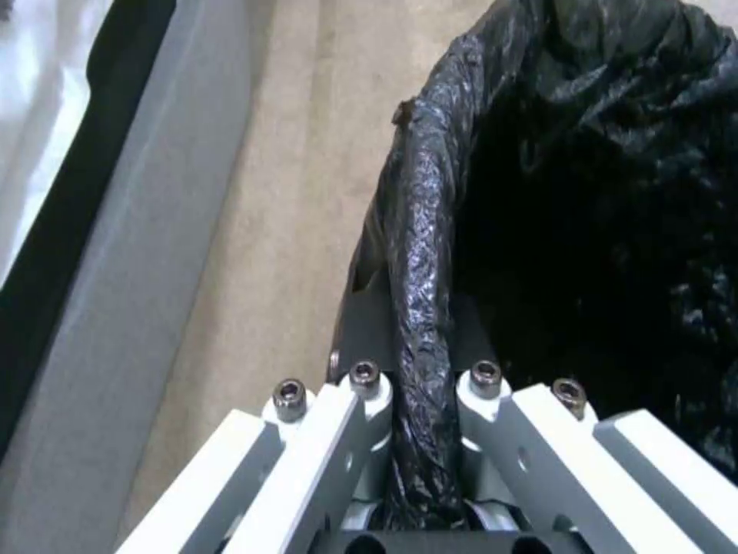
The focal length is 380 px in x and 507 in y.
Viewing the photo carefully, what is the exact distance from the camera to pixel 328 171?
2.084 feet

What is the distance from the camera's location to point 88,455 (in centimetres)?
40.6

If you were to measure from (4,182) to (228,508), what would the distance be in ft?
1.043

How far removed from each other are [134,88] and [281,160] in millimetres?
244

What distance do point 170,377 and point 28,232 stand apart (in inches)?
10.73

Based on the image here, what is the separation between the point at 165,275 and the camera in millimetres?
508

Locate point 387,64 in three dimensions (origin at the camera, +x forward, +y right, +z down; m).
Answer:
(0.720, 0.029, -0.311)

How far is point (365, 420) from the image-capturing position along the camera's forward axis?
88mm

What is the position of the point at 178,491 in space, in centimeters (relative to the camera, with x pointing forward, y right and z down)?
(7.0, -3.6, 3.0)

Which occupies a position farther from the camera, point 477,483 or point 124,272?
point 124,272

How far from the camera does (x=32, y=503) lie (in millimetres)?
349

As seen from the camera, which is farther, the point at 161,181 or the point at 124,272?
the point at 161,181

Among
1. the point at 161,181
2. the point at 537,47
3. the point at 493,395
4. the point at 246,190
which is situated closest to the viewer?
the point at 493,395

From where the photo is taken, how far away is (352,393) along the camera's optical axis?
86 millimetres

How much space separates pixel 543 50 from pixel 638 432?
12.0 cm

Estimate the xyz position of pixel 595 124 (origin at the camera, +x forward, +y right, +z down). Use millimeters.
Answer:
(168, 100, -53)

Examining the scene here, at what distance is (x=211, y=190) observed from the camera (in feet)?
1.998

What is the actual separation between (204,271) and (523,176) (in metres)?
0.541

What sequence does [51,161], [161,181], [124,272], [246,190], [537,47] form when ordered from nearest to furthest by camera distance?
1. [537,47]
2. [51,161]
3. [124,272]
4. [161,181]
5. [246,190]

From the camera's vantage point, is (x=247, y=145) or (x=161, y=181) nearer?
(x=161, y=181)

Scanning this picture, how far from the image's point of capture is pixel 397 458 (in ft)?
0.295

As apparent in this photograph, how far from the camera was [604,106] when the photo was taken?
164 millimetres

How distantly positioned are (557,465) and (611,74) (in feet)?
0.467
